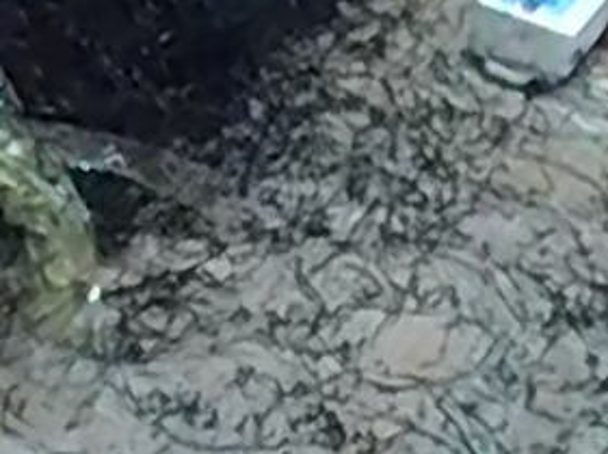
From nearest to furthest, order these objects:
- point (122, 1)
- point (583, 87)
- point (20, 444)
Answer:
point (20, 444) → point (122, 1) → point (583, 87)

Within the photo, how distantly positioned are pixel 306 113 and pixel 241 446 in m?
0.207

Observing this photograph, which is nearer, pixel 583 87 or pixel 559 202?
pixel 559 202

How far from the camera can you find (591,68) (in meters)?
0.695

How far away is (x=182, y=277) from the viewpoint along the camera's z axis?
557mm

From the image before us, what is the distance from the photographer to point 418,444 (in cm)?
50.3

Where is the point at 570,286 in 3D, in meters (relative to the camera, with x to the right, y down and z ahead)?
(0.118, 0.026, 0.573)

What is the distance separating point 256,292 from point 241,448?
0.271ft

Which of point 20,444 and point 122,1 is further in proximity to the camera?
point 122,1

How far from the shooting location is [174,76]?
2.010ft

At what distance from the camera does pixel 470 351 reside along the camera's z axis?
0.541m

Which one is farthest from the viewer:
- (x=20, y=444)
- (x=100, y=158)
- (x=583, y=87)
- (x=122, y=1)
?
(x=583, y=87)

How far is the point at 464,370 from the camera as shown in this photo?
0.533m

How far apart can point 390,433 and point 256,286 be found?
9.5 cm

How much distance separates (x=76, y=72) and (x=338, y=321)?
0.165 meters

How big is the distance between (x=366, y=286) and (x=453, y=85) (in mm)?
156

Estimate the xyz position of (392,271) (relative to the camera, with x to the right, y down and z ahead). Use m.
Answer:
(0.039, 0.020, 0.572)

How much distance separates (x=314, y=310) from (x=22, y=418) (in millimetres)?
131

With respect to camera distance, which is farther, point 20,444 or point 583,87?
point 583,87

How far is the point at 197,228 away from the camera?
58.0 centimetres

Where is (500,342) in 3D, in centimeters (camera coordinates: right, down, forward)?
(8.3, 4.9, 54.5)

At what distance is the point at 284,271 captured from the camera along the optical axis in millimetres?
566

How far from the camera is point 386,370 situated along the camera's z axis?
1.737ft
